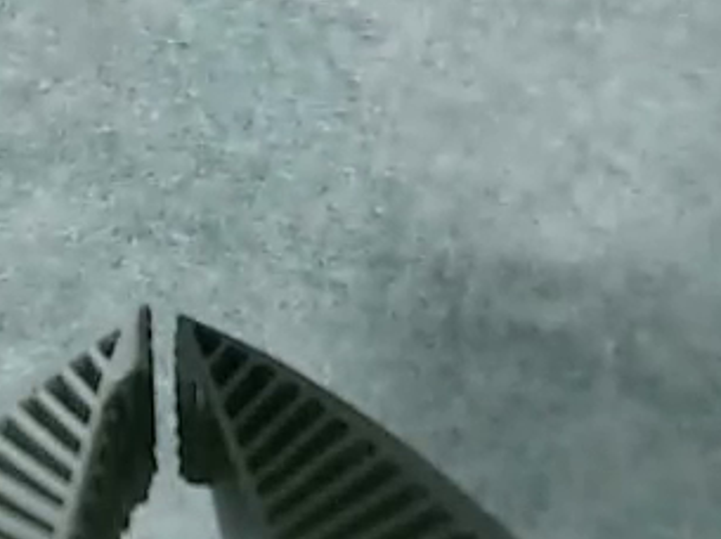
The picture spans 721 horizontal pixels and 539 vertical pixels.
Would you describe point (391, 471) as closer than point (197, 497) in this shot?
Yes

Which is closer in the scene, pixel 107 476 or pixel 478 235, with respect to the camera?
pixel 107 476

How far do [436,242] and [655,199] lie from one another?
37 millimetres

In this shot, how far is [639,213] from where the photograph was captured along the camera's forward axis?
0.610 feet

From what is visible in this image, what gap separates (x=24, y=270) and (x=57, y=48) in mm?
45

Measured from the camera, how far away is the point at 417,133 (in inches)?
7.56

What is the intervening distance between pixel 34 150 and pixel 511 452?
0.336 ft

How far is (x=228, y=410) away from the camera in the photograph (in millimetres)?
117

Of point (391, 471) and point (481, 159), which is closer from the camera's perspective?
point (391, 471)

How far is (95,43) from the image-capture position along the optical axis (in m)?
0.202

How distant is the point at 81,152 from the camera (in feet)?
0.648

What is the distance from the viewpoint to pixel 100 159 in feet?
0.646

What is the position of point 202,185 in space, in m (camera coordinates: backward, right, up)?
(-0.194, -0.029, 0.015)

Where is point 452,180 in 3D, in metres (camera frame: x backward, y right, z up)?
(-0.190, 0.016, 0.016)

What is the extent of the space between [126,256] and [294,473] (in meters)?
0.097

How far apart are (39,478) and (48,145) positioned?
0.113 m

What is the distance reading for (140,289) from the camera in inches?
7.50

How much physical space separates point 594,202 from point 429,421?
0.153ft

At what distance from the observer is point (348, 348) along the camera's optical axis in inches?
7.28

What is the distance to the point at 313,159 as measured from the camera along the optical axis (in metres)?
0.193

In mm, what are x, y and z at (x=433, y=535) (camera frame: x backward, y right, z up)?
(-96, 6, -23)
